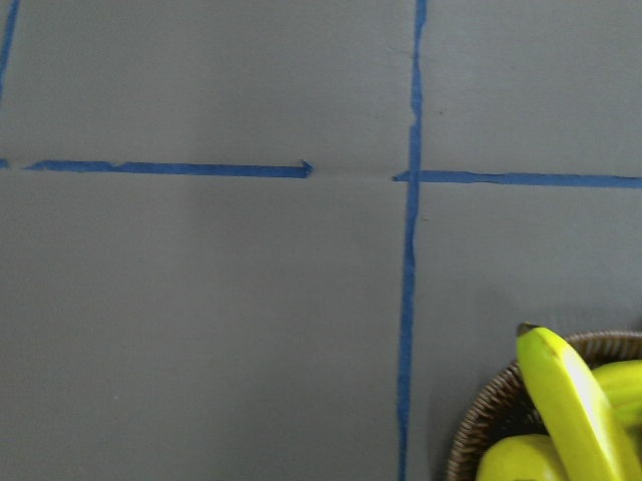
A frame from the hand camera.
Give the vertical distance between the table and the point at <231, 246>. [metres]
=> 0.000
